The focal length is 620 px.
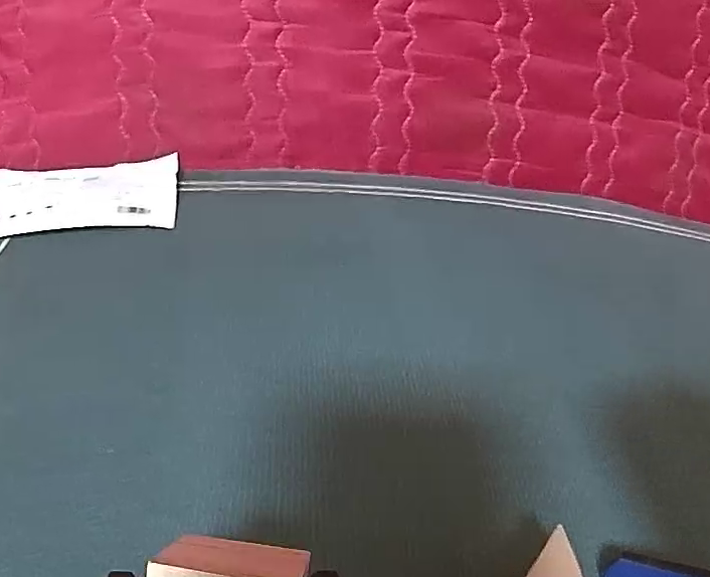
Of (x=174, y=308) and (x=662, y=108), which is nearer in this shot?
(x=174, y=308)

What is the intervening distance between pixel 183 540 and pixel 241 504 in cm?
8.1

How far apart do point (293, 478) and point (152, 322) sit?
0.391 ft

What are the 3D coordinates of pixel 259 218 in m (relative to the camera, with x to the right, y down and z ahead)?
(-0.059, -0.045, 0.397)

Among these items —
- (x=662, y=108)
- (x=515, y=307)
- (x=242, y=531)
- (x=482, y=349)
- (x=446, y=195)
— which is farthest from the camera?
(x=662, y=108)

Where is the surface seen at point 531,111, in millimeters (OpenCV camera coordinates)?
(156, -158, 514)

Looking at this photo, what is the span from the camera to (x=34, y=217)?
1.224ft

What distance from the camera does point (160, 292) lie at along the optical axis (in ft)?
1.02

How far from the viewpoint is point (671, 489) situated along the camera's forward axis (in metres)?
0.23

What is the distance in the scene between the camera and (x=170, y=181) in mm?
427

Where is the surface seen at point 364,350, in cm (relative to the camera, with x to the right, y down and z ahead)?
(0.4, 2.8, 28.6)

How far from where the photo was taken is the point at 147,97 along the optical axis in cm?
46.1

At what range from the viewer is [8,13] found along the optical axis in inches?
16.14

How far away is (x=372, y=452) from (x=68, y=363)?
5.51 inches

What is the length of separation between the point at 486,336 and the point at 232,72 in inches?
11.55

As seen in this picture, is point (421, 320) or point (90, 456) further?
point (421, 320)

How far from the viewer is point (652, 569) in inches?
6.54

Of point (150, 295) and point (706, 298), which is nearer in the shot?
point (150, 295)

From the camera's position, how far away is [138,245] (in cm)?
35.4

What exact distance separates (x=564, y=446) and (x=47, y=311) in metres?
0.25

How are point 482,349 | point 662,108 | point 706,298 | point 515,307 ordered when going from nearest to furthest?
point 482,349 → point 515,307 → point 706,298 → point 662,108

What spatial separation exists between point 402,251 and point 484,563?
0.711 ft

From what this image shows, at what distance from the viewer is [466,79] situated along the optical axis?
49.6 centimetres
